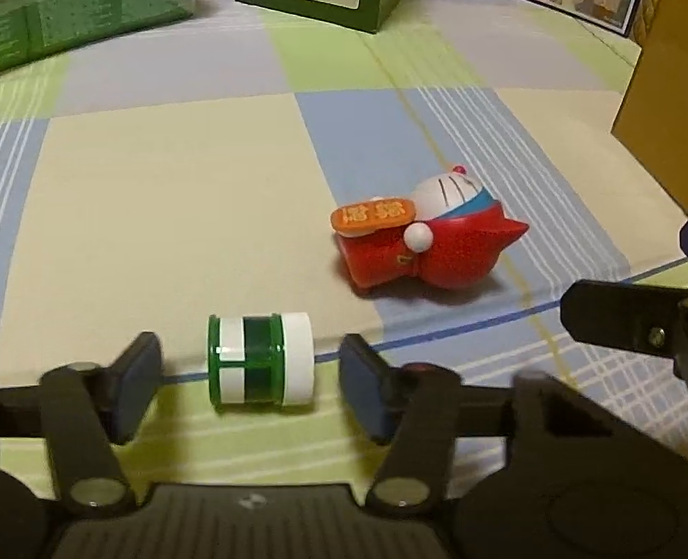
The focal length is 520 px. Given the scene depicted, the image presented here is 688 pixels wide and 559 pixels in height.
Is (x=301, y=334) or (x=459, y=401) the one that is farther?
(x=301, y=334)

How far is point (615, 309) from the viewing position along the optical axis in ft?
0.444

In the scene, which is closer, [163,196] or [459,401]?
[459,401]

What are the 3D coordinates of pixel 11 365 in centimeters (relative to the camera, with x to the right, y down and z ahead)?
(-11.7, 3.4, 15.8)

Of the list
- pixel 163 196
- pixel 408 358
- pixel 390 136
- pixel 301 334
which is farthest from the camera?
pixel 390 136

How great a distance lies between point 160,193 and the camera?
0.741 feet

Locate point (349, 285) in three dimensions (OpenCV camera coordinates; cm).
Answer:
(0.2, 0.2, 21.0)

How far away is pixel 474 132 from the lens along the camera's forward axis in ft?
0.984

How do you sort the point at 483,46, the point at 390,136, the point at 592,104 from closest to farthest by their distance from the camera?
1. the point at 390,136
2. the point at 592,104
3. the point at 483,46

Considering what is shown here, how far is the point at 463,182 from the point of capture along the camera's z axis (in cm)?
19.4

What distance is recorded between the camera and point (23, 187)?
0.213m

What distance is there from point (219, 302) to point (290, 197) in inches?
2.65

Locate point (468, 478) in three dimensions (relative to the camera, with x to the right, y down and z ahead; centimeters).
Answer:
(4.3, 6.6, 16.2)

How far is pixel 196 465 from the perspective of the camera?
0.153m

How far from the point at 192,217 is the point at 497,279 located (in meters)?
0.138

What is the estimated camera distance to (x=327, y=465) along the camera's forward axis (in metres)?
0.161

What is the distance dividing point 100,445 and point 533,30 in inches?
20.04

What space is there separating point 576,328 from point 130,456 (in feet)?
0.471

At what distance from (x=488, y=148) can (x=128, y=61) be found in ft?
0.767

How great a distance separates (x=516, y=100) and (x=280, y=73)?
0.544 feet

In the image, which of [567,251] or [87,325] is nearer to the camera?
[87,325]

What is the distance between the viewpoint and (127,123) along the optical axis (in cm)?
25.4

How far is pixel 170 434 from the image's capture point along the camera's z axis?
158 mm
